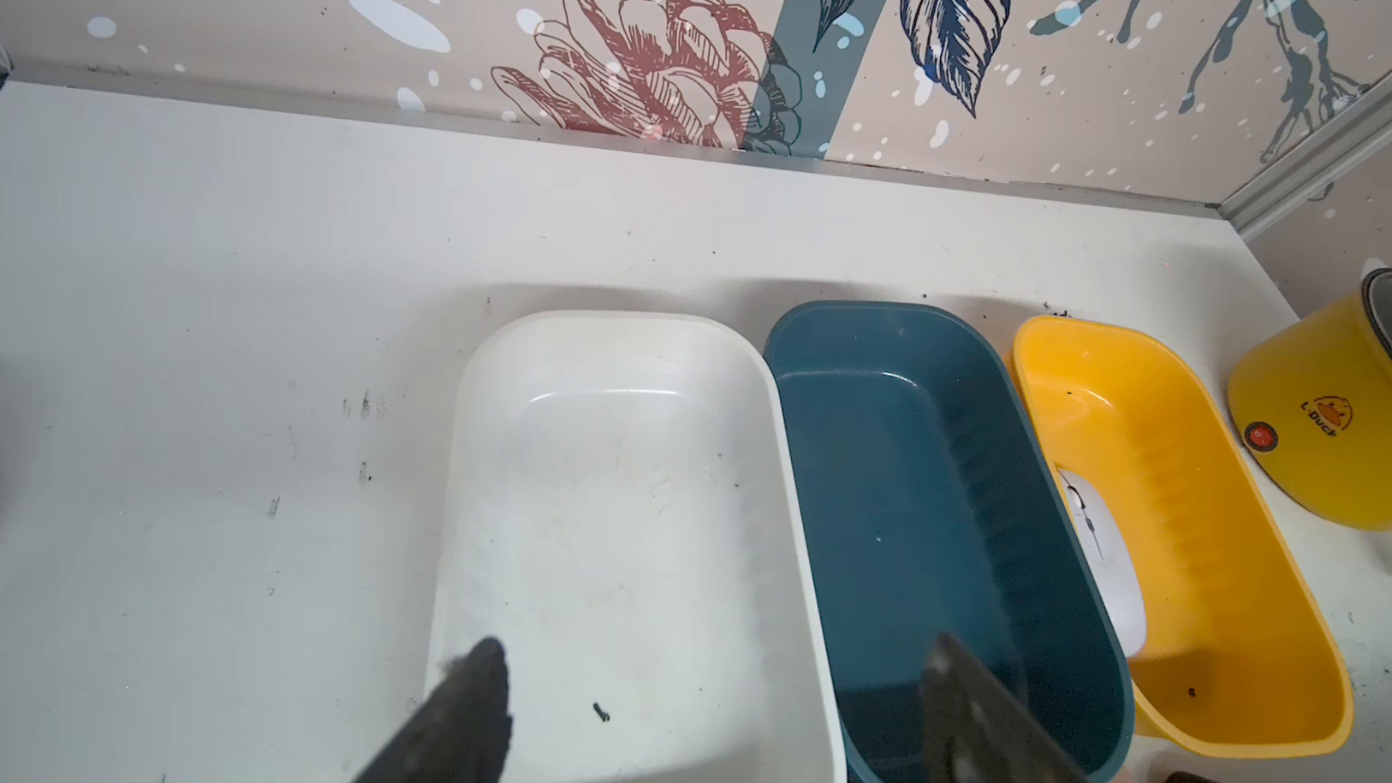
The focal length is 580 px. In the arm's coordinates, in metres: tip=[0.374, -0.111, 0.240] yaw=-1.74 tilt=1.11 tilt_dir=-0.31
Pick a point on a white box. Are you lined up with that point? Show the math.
White box: at (605, 470)
Spot straight below the gripper: (585, 732)
Offset right in the picture ≈ -0.003 m
Offset up in the picture ≈ 0.120 m
Picture right, in the arm's axes = (cos(yaw), sin(yaw)) = (cos(-1.74), sin(-1.74)) = (-0.168, -0.986)
Picture up, in the arm's axes = (-sin(yaw), cos(yaw)) = (0.986, -0.168)
Move = offset right × picture right + offset up × picture up = -0.003 × (-0.168, -0.986) + 0.120 × (0.986, -0.168) = (0.119, -0.017) m
New position = tip + move = (0.374, -0.111) + (0.119, -0.017) = (0.493, -0.128) m
Distance to move = √(0.119² + (-0.017)²) = 0.120 m
Lined up (within 0.02 m)? 0.120 ≥ 0.02, so no
